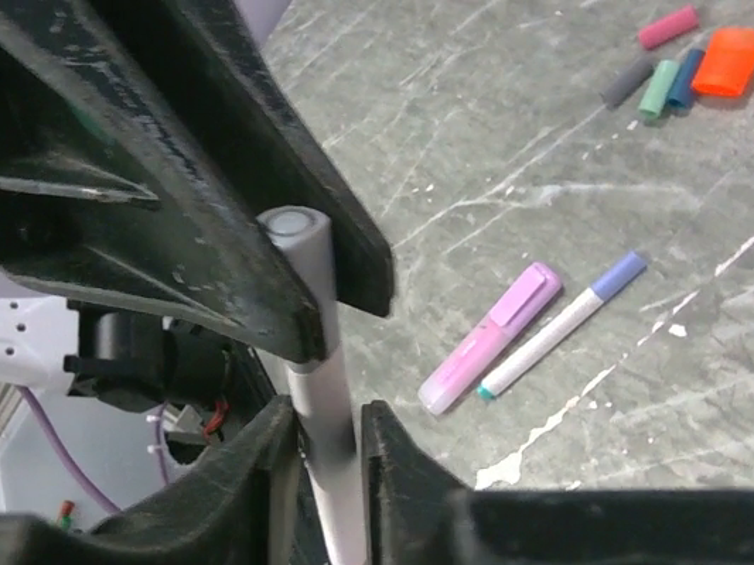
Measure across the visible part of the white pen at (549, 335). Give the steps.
Real size ≈ 12.2 cm
Opposite edges: (480, 396), (639, 258)
Size in pixels = √((639 − 480)² + (396 − 258)²) = 211 px
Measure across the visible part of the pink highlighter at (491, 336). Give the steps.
Real size ≈ 11.7 cm
Opposite edges: (427, 408), (551, 270)
Size in pixels = √((551 − 427)² + (408 − 270)²) = 186 px
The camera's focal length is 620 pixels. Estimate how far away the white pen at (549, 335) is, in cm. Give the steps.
Distance from the camera = focal length × real size ÷ size in pixels = 620 × 12.2 ÷ 211 = 35.8 cm
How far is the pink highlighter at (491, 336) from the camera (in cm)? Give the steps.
Distance from the camera = focal length × real size ÷ size in pixels = 620 × 11.7 ÷ 186 = 39.0 cm
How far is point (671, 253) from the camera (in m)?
0.335
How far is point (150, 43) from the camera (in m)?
0.115
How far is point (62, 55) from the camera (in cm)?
9.4
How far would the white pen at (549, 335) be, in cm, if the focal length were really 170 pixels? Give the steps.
Distance from the camera = focal length × real size ÷ size in pixels = 170 × 12.2 ÷ 211 = 9.8 cm
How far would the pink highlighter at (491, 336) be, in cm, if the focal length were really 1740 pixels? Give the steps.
Distance from the camera = focal length × real size ÷ size in pixels = 1740 × 11.7 ÷ 186 = 109.5 cm
